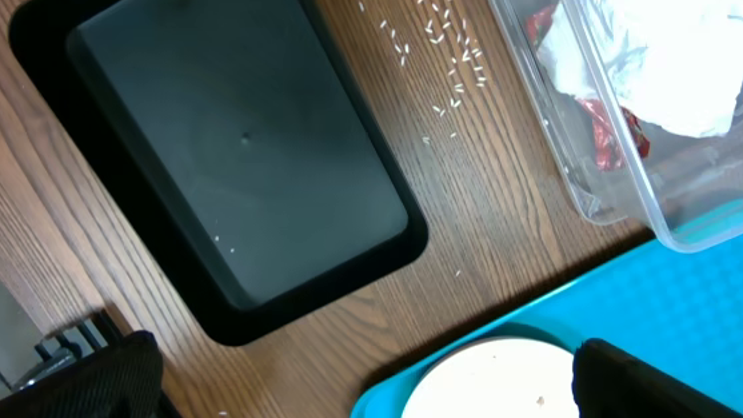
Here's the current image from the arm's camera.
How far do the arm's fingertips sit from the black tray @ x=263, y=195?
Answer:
Around 26.1 centimetres to the black tray @ x=263, y=195.
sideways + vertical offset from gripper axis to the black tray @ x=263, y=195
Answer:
Shift 8.4 centimetres to the left and 7.2 centimetres down.
